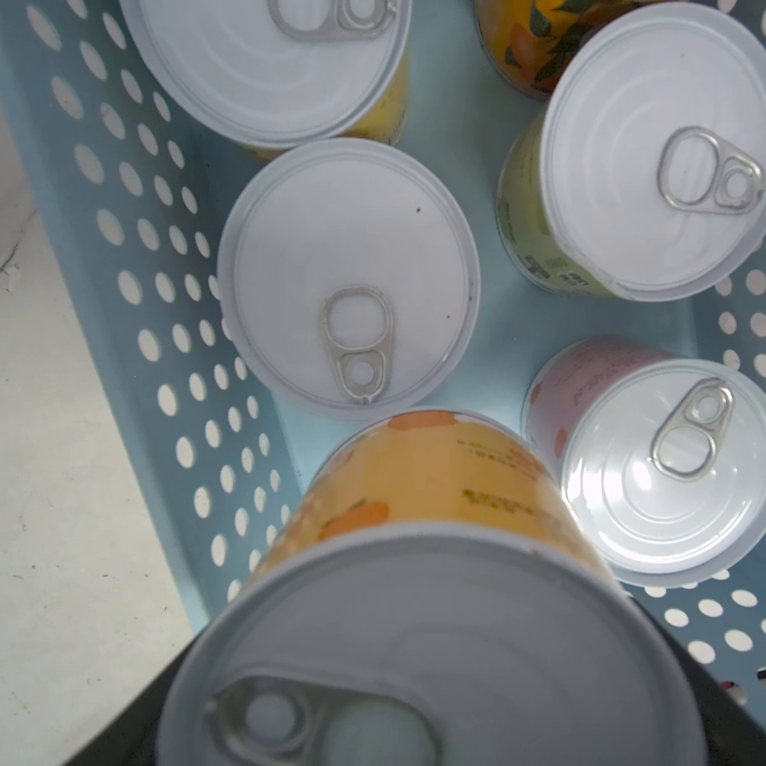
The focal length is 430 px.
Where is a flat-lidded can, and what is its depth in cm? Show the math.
Location: (646, 171)
Endpoints: (553, 95), (761, 240)
Size in pixels = sqrt((761 - 553)^2 + (240 - 95)^2) = 254 px
True size: about 7.5 cm
Depth = focal length * true size / size in pixels = 430 * 7.5 / 254 = 12.7 cm
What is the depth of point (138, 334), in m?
0.116
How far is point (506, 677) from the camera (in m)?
0.061
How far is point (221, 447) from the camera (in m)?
0.142
